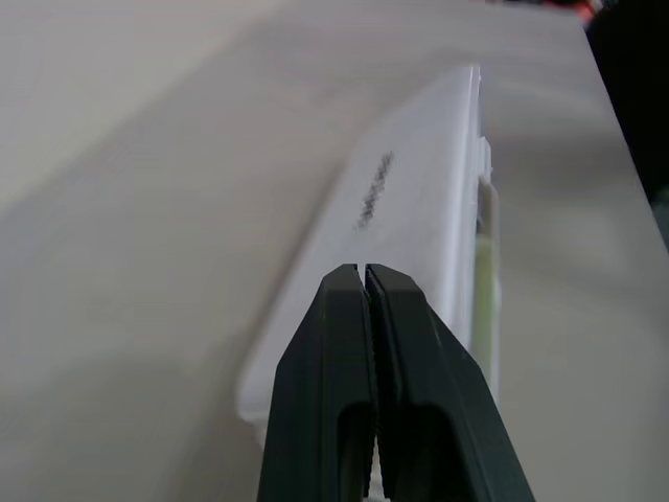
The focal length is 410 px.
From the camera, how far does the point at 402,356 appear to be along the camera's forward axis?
6.4 centimetres

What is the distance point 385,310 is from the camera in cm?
7.2

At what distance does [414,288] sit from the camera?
0.255 ft

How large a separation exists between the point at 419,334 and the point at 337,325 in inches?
0.53

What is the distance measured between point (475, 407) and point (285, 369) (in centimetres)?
2.9

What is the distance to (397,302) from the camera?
7.3 cm

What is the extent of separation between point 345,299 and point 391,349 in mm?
12

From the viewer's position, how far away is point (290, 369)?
64 millimetres

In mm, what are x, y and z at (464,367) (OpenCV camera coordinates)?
(20, 18, 65)

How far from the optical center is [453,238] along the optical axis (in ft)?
0.414

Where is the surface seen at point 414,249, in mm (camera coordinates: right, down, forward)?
(26, -1, 133)

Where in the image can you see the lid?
(402, 208)

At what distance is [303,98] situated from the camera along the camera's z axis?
0.348 metres

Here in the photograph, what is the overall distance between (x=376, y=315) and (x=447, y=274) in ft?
0.168

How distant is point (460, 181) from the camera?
5.84 inches
